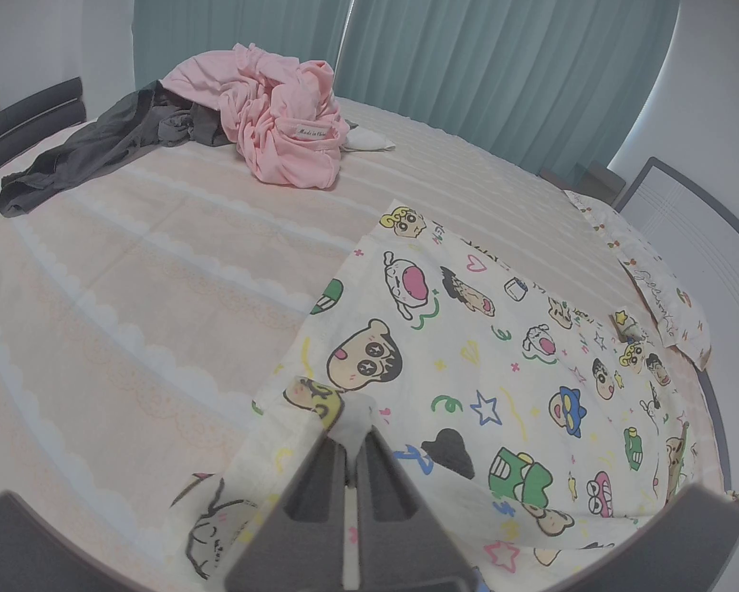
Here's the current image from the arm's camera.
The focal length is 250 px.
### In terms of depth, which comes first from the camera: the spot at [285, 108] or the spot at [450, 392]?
spot at [450, 392]

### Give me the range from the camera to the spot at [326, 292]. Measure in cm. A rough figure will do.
17

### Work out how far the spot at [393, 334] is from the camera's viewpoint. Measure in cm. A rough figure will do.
16

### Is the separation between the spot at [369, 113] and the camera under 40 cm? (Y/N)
N

